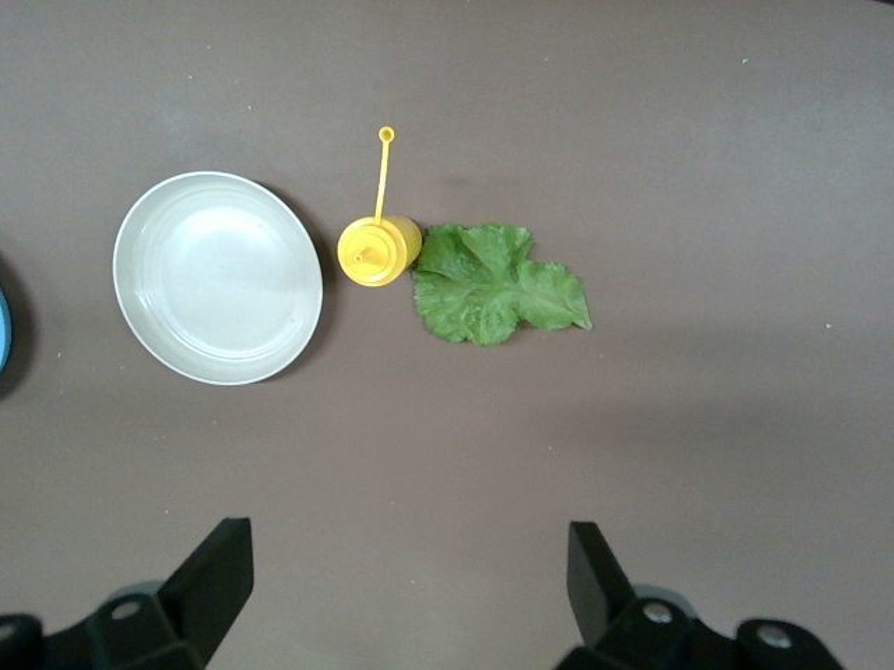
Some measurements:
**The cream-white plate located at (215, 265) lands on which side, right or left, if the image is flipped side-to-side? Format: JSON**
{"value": "right"}

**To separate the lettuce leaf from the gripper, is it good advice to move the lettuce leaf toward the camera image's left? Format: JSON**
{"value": "no"}

